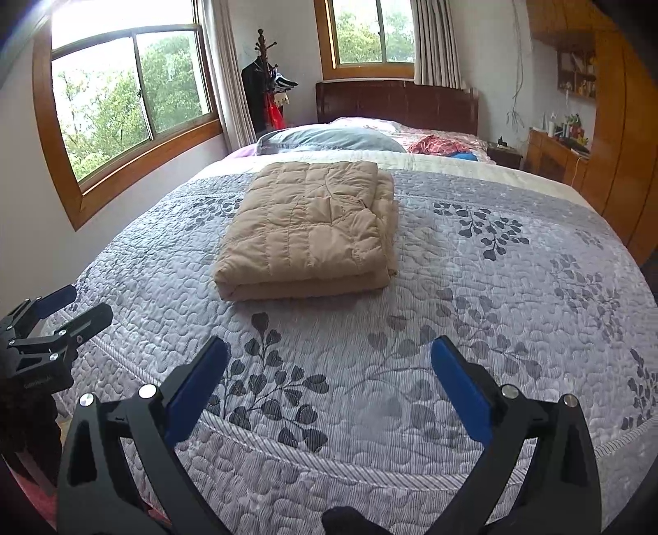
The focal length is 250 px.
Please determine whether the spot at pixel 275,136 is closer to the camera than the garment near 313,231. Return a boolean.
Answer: False
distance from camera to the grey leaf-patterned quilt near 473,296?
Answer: 29.5 centimetres.
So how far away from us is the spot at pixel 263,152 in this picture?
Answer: 113.1 centimetres.
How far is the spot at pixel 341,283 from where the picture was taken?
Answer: 29.9 centimetres.
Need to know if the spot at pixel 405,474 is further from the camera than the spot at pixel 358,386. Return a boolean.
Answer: False
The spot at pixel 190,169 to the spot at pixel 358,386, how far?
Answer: 188.6 centimetres.
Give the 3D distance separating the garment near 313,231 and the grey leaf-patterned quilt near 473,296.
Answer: 22.5 centimetres.
